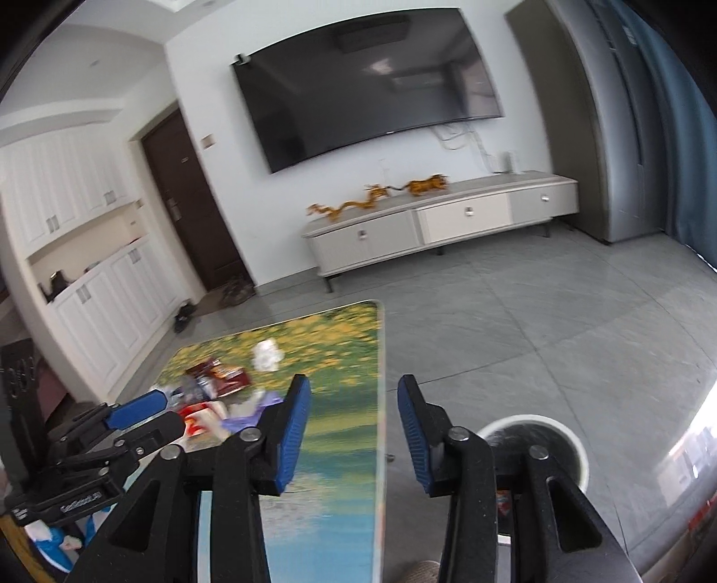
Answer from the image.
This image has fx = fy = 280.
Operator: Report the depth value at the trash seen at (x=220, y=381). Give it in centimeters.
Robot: 41.4
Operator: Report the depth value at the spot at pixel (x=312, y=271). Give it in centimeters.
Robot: 198.2
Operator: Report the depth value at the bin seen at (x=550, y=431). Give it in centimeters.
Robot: 38.4
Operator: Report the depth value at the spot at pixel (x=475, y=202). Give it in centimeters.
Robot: 139.1
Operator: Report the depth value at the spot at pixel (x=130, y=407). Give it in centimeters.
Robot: 16.5
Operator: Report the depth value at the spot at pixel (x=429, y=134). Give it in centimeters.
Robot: 144.3
